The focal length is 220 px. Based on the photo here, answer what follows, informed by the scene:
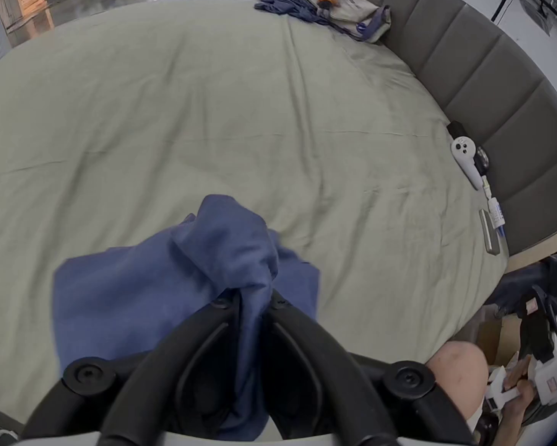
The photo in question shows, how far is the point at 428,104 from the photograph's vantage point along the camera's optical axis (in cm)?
47.0

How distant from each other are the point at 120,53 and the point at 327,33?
0.59 meters

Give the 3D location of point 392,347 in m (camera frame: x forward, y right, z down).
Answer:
(0.217, 0.141, 0.152)

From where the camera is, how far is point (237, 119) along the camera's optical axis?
26.9 cm

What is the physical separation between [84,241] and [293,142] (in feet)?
0.93

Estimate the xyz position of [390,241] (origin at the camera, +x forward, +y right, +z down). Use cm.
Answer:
(26.7, 14.9, 2.7)

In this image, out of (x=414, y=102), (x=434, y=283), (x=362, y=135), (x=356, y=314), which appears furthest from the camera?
(x=414, y=102)

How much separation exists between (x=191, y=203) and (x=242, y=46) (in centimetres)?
37.8

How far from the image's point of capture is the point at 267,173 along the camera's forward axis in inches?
9.90

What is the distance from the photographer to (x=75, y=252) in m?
0.16

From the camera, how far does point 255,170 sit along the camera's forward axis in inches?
9.78

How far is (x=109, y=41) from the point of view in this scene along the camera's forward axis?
0.905ft

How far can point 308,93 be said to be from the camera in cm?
33.0

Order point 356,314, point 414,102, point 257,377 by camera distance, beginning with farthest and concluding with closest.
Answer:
point 414,102 → point 356,314 → point 257,377

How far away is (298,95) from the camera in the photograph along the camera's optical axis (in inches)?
12.65

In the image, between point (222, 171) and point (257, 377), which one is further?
point (222, 171)

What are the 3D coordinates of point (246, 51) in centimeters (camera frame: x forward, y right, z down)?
(34.4, -5.6, -34.6)

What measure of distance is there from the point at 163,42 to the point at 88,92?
206mm

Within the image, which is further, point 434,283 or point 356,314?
point 434,283

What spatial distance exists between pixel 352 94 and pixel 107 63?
49.9 centimetres

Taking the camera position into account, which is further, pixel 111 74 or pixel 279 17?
pixel 279 17

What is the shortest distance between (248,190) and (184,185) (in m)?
0.07

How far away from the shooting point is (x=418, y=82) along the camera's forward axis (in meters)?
0.52
